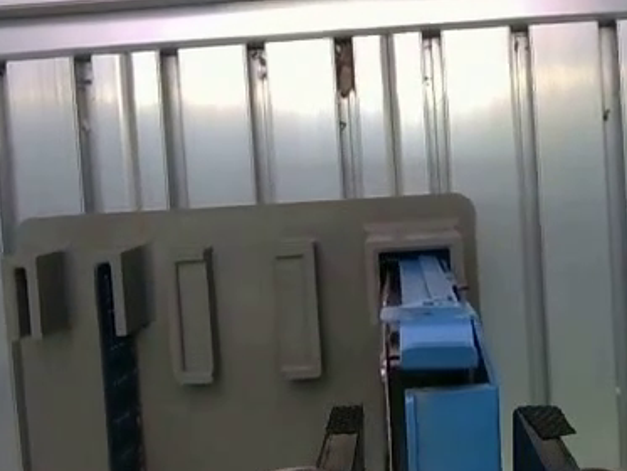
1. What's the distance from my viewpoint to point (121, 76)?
about 12.3 inches
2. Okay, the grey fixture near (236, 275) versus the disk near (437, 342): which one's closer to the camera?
the disk
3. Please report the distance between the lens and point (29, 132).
about 12.6 inches
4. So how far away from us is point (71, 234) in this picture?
about 12.4 inches
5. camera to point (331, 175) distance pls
about 11.9 inches
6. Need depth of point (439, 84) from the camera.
about 11.6 inches
